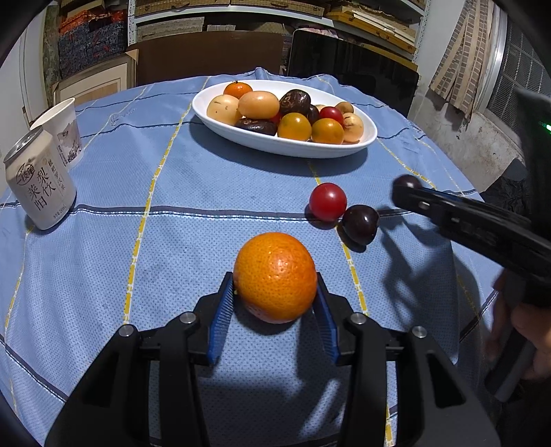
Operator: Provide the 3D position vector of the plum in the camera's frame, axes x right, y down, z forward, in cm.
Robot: (11.8, -4.0, 15.3)
